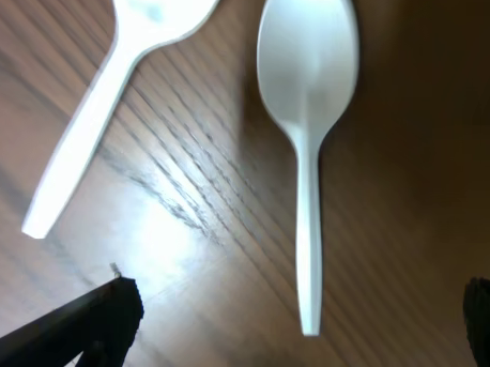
**Would moving the gripper 4 centimetres in its pointing direction leave it still before the spoon near (x=308, y=49)?
A: No B: Yes**
B

**vertical offset, wrist-cam image, gripper line to the spoon near (x=308, y=49)
A: down: 5.7 centimetres B: up: 5.7 centimetres**
B

**How far are the gripper fingertips from the utensil handle near (x=77, y=143)?
A: 7.1 centimetres B: 11.4 centimetres C: 4.4 centimetres**
B

**Tell me the sideways distance I'd have to cover to line up with the spoon near (x=308, y=49). (Unit: centimetres)**
right: 0.5 centimetres

